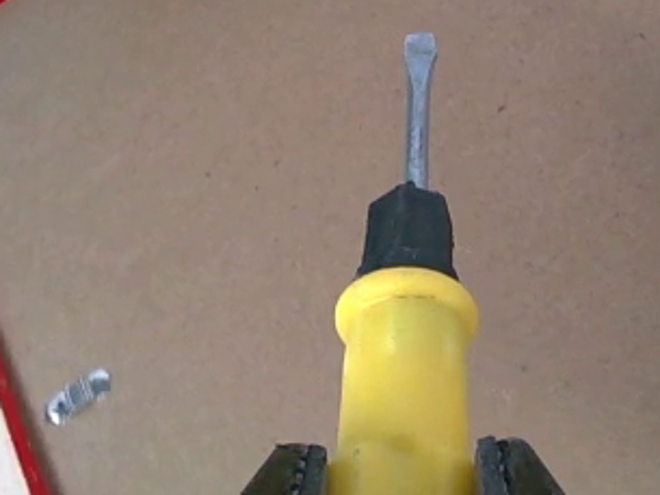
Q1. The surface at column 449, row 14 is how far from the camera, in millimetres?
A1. 235 mm

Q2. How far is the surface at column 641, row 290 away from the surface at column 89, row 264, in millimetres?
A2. 162 mm

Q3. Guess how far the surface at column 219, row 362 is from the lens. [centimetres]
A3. 23 cm

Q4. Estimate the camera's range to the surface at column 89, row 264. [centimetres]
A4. 26 cm

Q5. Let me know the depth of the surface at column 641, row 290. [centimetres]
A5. 19 cm

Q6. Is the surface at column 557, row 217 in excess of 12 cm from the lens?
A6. yes

